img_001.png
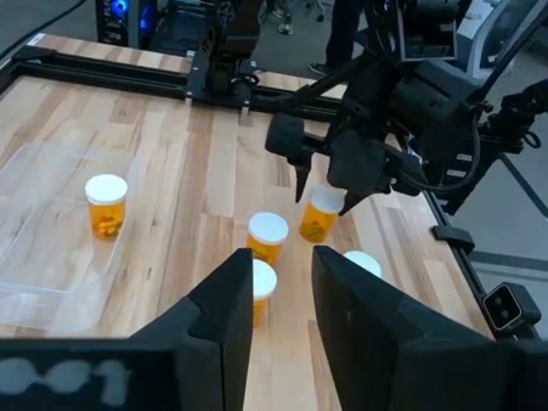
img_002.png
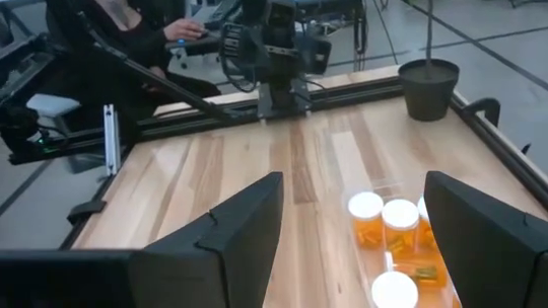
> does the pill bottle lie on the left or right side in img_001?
left
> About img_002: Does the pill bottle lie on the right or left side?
right
